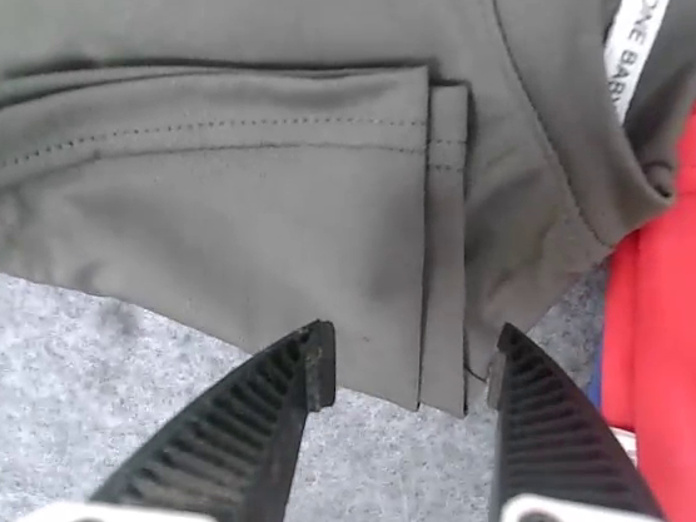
Now determine: the spot at 85,123 or the spot at 153,382, which is farther from the camera?

The spot at 153,382.

depth of the spot at 399,254
I need it in centimeters.

Approx. 13.9 cm.

Between the spot at 153,382 and the spot at 675,288, what's the distance, in centimeters?

Approx. 14.6 cm.

How much distance separates the camera from the spot at 665,368, in centimeters?

Approx. 12.7 cm.

Estimate the camera's range to the spot at 89,59. I need it in centimeters.

Approx. 13.6 cm.

